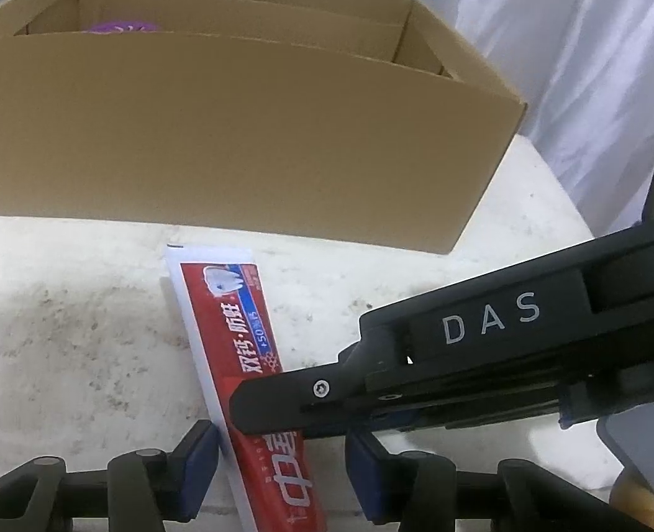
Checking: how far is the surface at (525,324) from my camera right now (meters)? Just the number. 0.081
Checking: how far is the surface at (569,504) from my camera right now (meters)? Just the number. 0.071
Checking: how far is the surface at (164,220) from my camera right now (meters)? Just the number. 0.247
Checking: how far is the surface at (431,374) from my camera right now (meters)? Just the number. 0.089
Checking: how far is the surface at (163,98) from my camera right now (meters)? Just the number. 0.194
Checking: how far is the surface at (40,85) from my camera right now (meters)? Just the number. 0.175
